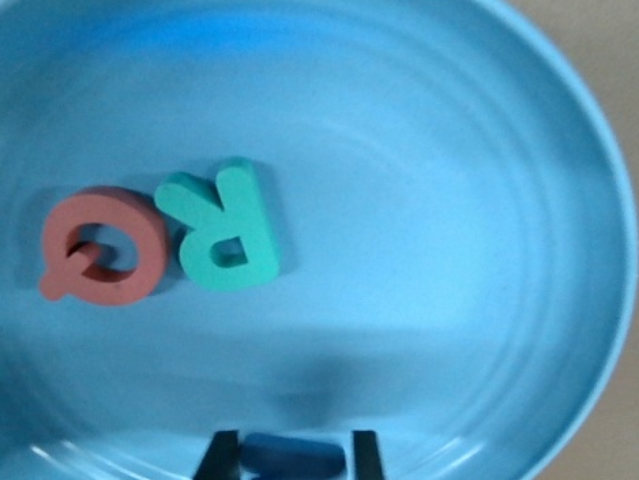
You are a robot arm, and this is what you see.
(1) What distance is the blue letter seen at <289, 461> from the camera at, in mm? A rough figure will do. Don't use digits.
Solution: One hundred forty-nine millimetres
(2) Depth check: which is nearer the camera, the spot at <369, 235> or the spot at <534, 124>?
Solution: The spot at <534, 124>
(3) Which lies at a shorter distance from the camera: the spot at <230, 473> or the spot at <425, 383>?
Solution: The spot at <230, 473>
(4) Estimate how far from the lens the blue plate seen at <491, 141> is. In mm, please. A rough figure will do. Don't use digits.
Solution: One hundred thirty-five millimetres
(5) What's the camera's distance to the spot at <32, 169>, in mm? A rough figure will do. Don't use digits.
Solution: One hundred thirty-three millimetres
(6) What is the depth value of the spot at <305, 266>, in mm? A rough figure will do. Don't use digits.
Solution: One hundred fifty-one millimetres
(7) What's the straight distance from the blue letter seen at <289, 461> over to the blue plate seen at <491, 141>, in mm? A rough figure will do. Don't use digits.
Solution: One hundred five millimetres
